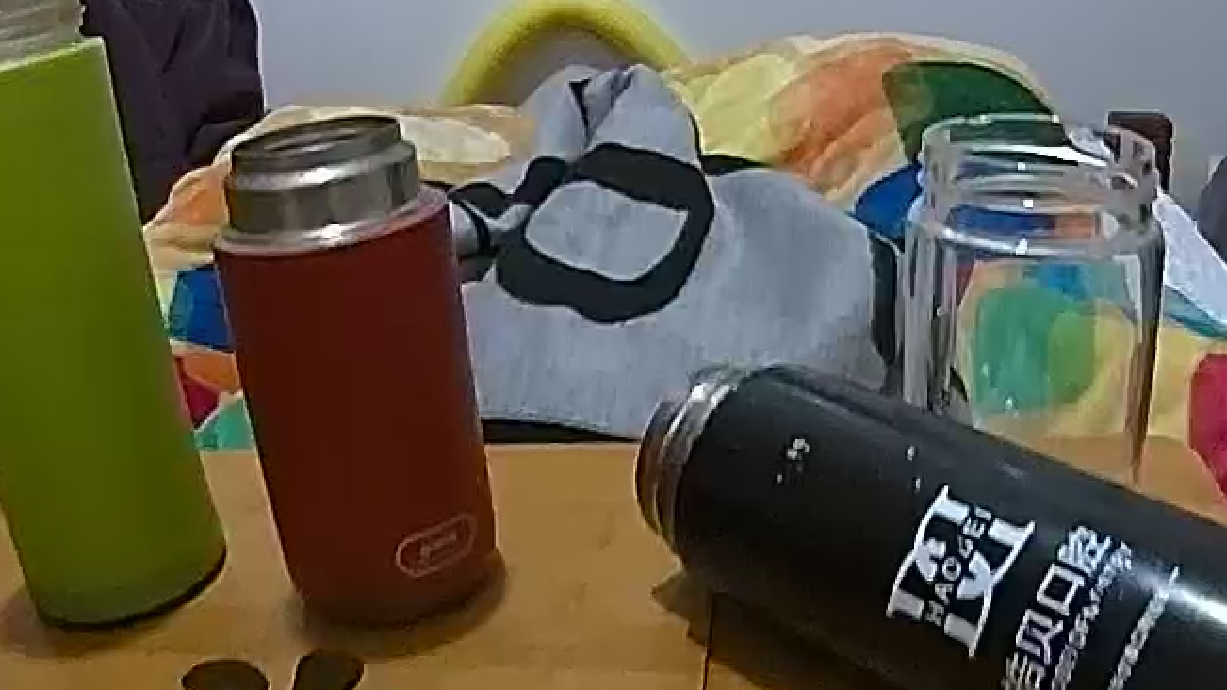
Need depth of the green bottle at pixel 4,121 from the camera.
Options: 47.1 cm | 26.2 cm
26.2 cm
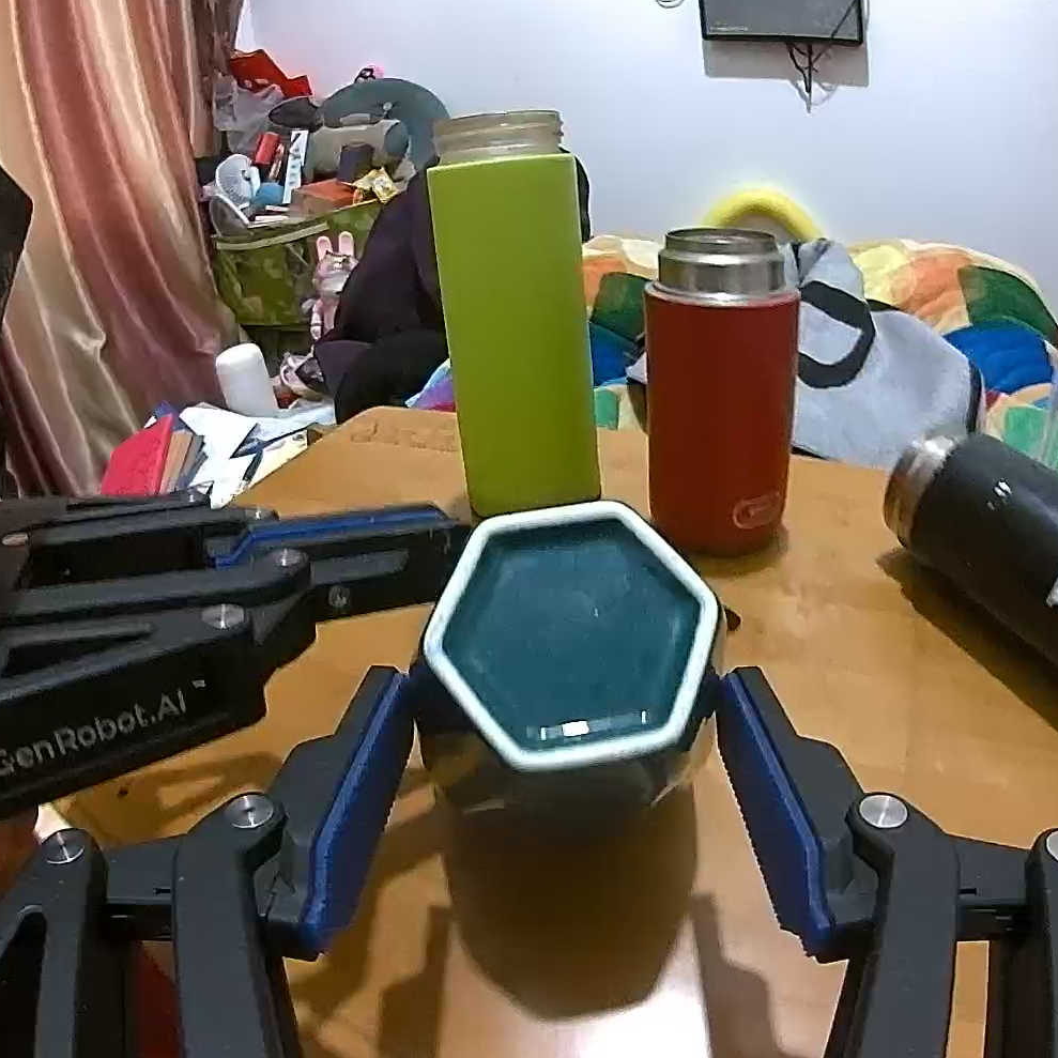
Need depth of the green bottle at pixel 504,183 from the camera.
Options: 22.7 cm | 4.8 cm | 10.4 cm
22.7 cm
